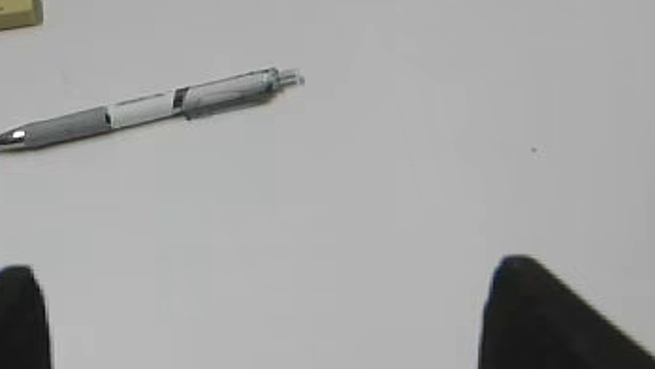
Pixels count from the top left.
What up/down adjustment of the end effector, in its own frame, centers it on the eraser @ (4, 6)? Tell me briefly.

Move 5.7 cm down.

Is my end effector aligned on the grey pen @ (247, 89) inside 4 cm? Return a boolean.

False

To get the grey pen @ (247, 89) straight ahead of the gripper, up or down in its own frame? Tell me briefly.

Move down.

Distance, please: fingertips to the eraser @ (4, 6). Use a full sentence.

Right now, the eraser @ (4, 6) is 37.8 cm from the gripper tips.

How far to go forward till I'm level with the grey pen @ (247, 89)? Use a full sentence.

The approach depth from the fingertips to the grey pen @ (247, 89) is about 30.3 cm.

